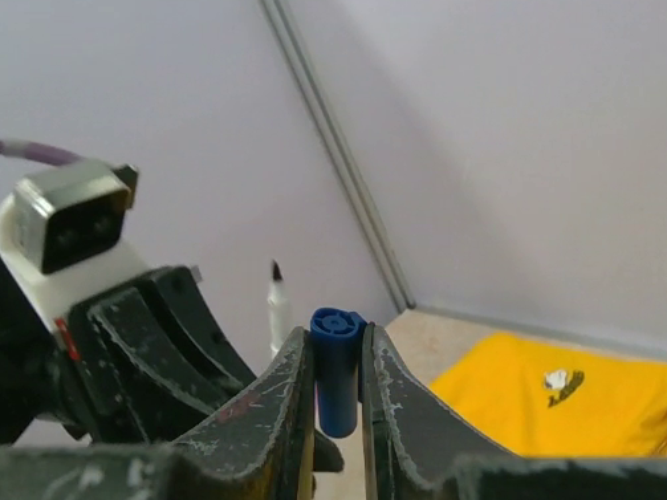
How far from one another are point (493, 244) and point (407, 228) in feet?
0.591

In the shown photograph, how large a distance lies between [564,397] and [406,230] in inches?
17.80

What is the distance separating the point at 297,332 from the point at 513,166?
0.652 m

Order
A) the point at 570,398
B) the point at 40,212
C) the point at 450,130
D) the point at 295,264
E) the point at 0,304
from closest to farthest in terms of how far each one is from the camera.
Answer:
1. the point at 40,212
2. the point at 0,304
3. the point at 570,398
4. the point at 450,130
5. the point at 295,264

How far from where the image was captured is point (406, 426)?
0.084 metres

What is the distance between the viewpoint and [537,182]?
0.713m

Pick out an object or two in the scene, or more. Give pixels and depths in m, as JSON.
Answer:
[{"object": "dark blue cap", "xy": [338, 390], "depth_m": 0.146}]

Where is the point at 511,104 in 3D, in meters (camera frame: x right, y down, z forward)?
(0.215, -0.176, 0.687)

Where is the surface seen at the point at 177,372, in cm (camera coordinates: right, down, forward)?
(-6.8, 5.3, 25.2)

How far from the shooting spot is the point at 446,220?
2.903 ft

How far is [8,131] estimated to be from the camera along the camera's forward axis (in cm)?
74.3

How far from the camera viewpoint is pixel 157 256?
84.9cm

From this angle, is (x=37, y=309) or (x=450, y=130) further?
(x=450, y=130)

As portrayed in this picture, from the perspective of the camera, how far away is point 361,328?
0.141 m

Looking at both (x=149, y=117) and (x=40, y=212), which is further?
(x=149, y=117)

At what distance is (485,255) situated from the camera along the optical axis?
85.6 cm

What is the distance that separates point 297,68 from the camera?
3.111 ft

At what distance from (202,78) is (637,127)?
1.980ft
